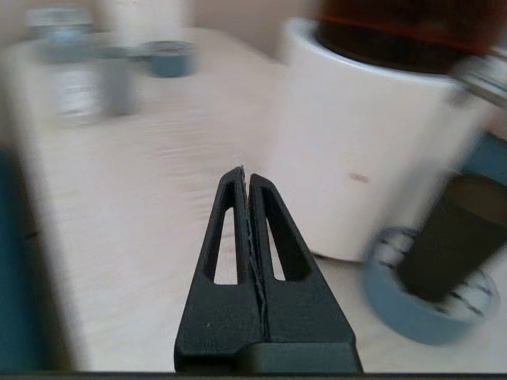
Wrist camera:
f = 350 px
I'd like the distance from the camera to the cup at (454, 243). I need it in centimeters. Roughly is fine. Answer in JSON. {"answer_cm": 31}
How long is the cup at (454, 243) please? I need it in centimeters. Roughly is fine. Answer in JSON. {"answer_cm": 13}
